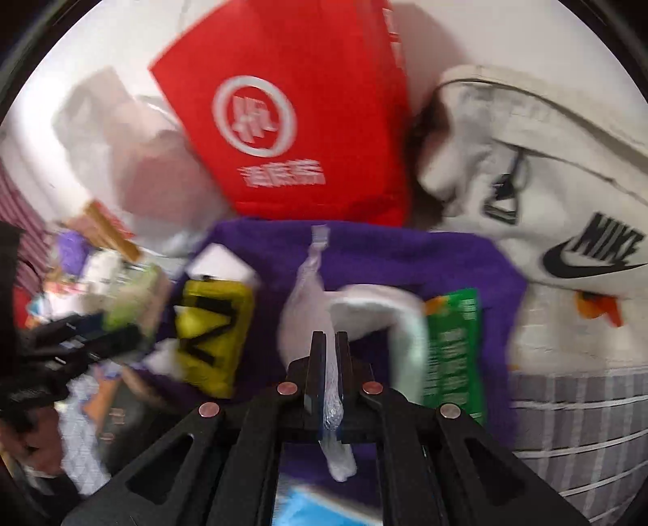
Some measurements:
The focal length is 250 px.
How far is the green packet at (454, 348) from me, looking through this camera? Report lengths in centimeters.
about 15.5 cm
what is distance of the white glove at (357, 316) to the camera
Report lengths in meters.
about 0.168 m
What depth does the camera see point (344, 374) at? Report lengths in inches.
about 3.4 in
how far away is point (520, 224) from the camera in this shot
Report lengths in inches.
about 5.9 in
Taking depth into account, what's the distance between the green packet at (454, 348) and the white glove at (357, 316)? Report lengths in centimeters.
about 7.4 cm
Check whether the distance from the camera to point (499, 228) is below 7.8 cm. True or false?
false
